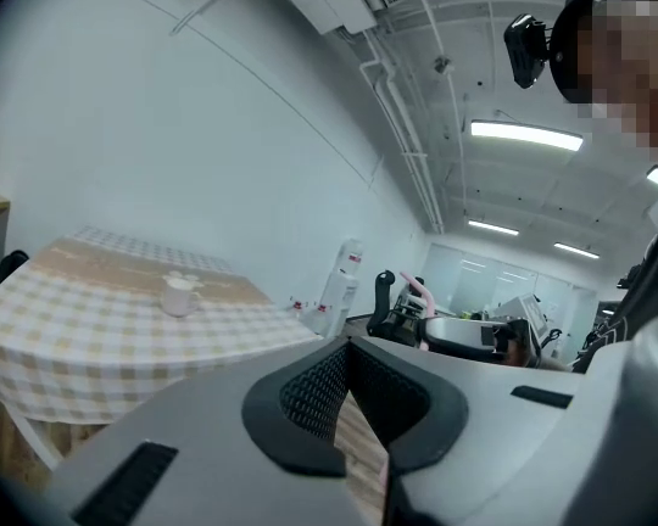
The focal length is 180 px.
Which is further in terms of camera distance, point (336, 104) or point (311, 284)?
point (311, 284)

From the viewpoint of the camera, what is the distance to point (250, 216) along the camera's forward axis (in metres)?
1.209

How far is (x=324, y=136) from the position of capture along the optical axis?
1.320 meters

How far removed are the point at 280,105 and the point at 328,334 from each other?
216.0cm

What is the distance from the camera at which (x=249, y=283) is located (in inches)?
40.90

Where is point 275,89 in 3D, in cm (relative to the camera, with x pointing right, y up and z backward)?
(-38.5, 113.3, -90.2)

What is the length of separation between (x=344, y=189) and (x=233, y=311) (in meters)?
1.491

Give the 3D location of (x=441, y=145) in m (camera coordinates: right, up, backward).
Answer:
(1.833, 1.923, -2.321)

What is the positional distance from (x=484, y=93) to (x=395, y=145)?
1.343m

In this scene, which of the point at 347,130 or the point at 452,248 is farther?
the point at 452,248

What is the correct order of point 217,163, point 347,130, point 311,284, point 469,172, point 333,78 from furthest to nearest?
1. point 469,172
2. point 311,284
3. point 347,130
4. point 333,78
5. point 217,163

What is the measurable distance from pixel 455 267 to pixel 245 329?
14.691 feet

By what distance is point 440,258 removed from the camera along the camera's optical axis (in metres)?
3.920

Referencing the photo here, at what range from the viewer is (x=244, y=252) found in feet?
4.200

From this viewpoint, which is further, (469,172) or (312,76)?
(469,172)

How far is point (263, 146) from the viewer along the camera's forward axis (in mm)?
1059

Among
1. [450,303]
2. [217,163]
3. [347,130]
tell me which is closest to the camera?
[217,163]

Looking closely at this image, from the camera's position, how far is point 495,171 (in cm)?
213.0

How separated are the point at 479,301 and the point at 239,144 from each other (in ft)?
15.937

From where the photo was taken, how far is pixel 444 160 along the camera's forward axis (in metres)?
2.597

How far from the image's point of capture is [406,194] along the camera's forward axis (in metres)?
2.719

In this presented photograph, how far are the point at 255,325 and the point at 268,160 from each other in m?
1.051

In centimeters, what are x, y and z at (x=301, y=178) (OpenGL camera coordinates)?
(-22.7, 66.7, -136.3)
